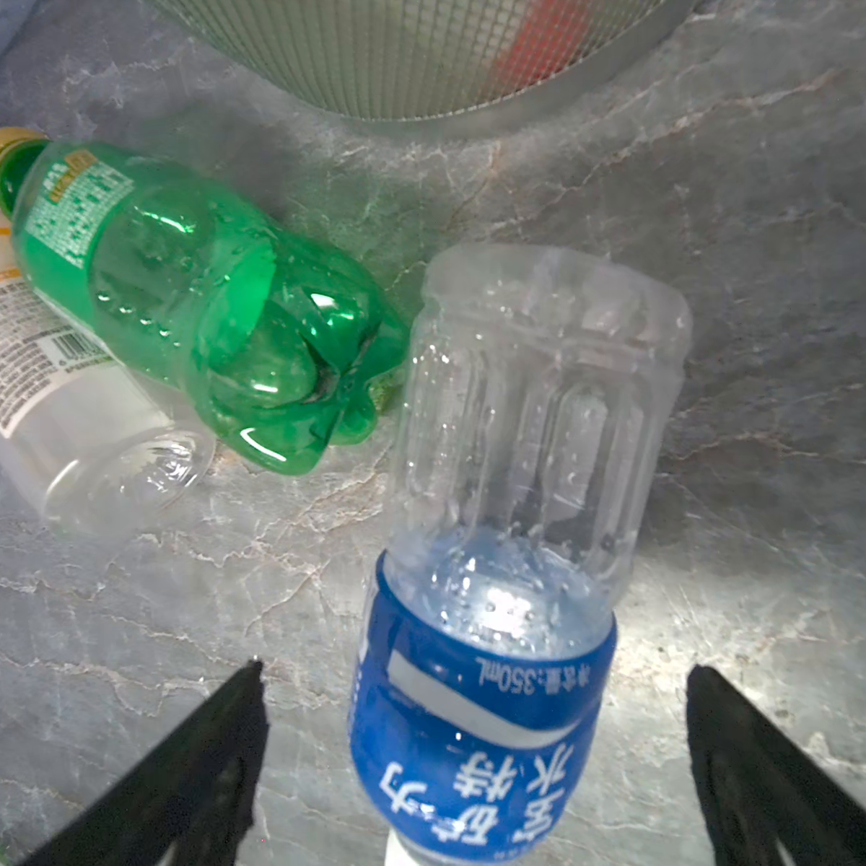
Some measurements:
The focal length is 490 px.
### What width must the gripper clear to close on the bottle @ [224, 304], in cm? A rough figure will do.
~6cm

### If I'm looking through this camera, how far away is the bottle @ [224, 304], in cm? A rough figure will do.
~12cm

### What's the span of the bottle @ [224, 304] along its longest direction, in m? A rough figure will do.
~0.16m

